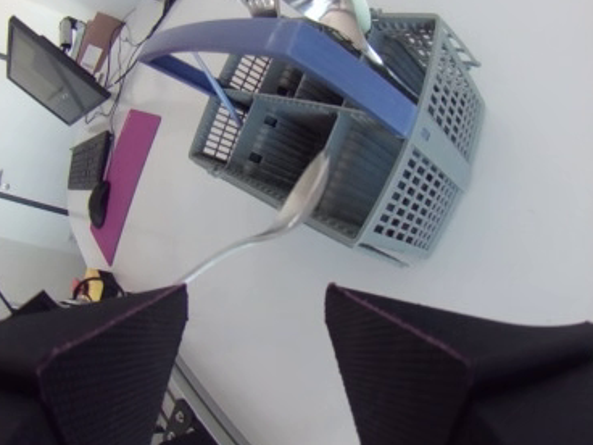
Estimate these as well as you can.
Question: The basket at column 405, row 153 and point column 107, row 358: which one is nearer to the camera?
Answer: Point column 107, row 358

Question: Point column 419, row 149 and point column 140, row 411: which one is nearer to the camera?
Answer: Point column 140, row 411

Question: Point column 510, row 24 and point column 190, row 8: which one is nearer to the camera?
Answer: Point column 510, row 24

